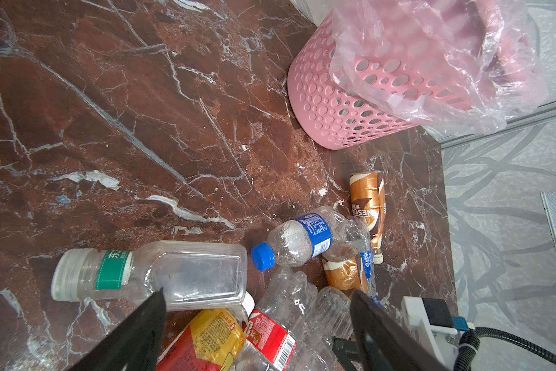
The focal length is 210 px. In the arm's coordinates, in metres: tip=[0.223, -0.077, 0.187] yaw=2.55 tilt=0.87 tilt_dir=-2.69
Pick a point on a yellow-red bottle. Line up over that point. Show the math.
Yellow-red bottle: pixel (206, 338)
Where the gripper would land: (189, 274)
Gap right in the image ≈ 0.024 m
Gap up in the image ≈ -0.056 m
Image right, in the arm's axes = (cos(yaw), sin(yaw)) = (cos(2.55), sin(2.55)) = (-0.830, 0.558)
Image up, in the arm's axes = (-sin(yaw), cos(yaw)) = (-0.558, -0.830)
Move = gap right · image right + gap up · image up = 0.024 · (-0.830, 0.558) + (-0.056) · (-0.558, -0.830) = (0.011, 0.060) m
Goal = tip + move = (0.223, -0.077) + (0.011, 0.060) = (0.234, -0.017) m
Distance to move = √(0.011² + 0.060²) = 0.061 m
Already lined up (within 0.02 m)? 0.061 ≥ 0.02, so no
